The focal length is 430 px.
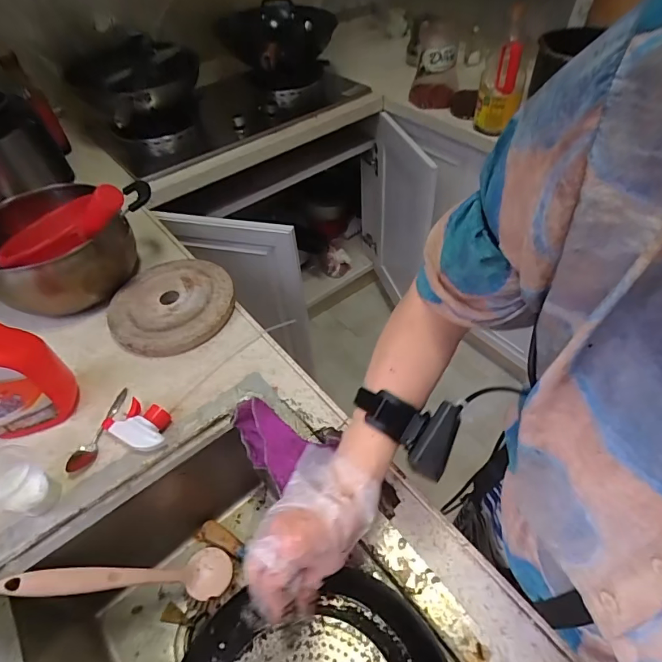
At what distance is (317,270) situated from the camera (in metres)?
1.98

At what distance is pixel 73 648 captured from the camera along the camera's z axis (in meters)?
0.56

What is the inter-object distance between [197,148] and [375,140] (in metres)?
0.63

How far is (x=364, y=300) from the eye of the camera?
2.07m

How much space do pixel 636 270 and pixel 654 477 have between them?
10.9 centimetres

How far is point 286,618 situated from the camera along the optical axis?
0.37 m

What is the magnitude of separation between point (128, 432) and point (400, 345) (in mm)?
383

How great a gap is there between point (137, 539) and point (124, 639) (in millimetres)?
126

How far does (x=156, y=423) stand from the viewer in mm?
576

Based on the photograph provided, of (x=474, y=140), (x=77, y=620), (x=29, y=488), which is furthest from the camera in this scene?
(x=474, y=140)

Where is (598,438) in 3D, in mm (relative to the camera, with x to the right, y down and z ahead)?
(154, 62, 245)

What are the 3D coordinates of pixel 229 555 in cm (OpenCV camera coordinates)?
(-14.7, 32.7, 62.9)

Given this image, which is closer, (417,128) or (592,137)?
(592,137)

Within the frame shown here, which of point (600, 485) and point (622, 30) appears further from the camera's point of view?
point (600, 485)

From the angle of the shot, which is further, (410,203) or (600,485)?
(410,203)

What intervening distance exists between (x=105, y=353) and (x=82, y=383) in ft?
0.21

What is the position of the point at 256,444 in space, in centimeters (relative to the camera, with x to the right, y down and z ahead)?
(-9.8, 15.0, 57.1)

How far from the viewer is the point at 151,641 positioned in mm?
589

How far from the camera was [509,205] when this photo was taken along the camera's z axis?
0.28 metres

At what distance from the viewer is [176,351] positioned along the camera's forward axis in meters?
0.68

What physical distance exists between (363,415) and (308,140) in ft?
3.75

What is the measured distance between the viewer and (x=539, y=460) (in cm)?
29.0

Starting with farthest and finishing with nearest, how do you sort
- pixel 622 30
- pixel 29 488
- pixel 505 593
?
pixel 29 488 > pixel 505 593 > pixel 622 30
